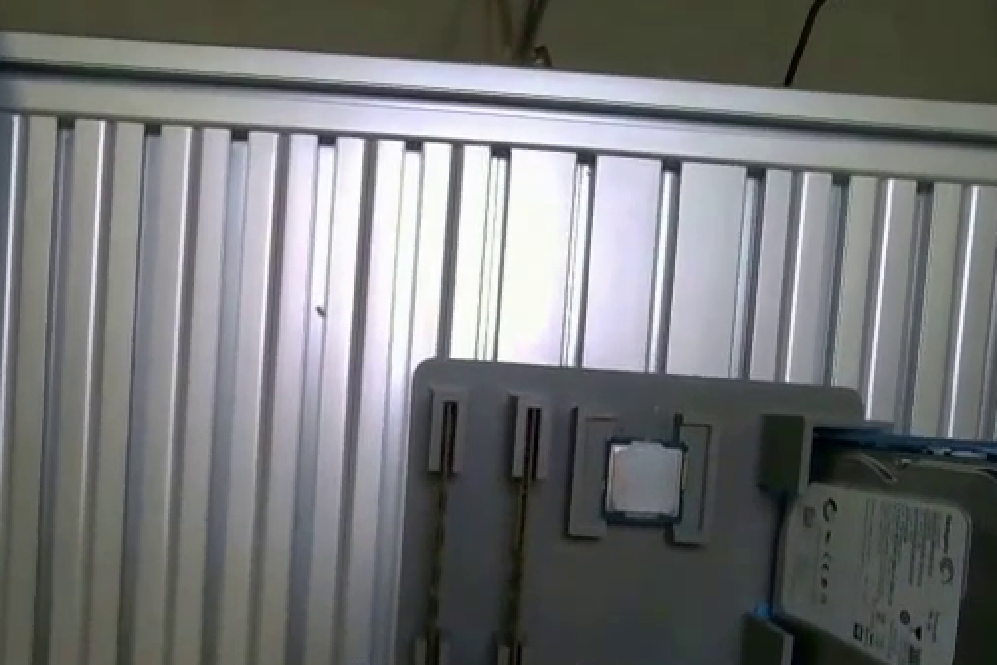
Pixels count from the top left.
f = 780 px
How far back from the lens is the small chip?
14 inches
What distance separates the ram from the camera?
14 inches
Could you tell me how far apart the grey tray located at column 655, row 618 and the table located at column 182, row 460 really are?
9 inches
